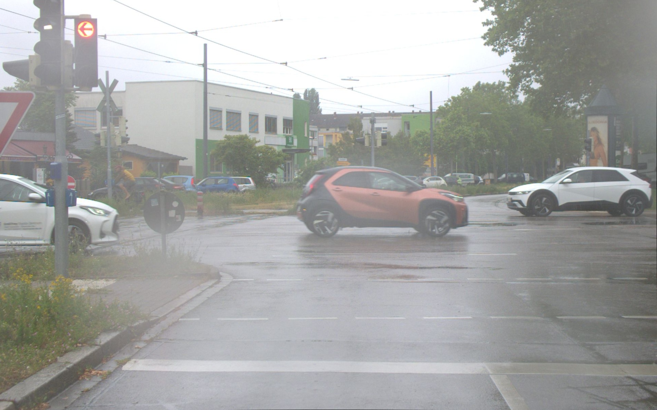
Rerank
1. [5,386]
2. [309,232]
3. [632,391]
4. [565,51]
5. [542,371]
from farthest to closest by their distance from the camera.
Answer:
[565,51] > [309,232] > [542,371] > [632,391] > [5,386]

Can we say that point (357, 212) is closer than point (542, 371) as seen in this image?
No

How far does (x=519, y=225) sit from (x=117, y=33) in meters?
21.4

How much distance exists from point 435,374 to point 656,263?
11564 mm

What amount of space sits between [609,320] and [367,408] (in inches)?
207

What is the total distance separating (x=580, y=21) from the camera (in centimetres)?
5362

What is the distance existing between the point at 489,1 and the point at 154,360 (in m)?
53.2

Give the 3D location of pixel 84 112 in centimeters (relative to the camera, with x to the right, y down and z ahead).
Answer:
(-186, -68, 900)

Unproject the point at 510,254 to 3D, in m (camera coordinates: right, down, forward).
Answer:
(3.27, 0.95, 20.78)

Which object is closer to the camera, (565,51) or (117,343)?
(117,343)

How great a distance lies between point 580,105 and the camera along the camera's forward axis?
6566 cm

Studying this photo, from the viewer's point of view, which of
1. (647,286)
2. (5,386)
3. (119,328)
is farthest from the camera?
(647,286)

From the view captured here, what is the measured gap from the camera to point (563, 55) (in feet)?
177

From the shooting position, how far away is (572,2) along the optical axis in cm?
5364

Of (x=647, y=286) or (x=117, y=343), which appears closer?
(x=117, y=343)

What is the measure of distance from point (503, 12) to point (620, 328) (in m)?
49.9

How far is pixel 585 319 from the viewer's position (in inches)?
473

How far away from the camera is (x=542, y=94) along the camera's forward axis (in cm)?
6766

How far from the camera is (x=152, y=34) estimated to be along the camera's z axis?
8.98m

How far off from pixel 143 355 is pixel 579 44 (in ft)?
165

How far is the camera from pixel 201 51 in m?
9.00

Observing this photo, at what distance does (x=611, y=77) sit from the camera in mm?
53623

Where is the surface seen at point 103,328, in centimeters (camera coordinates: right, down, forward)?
(-182, 104, 954)
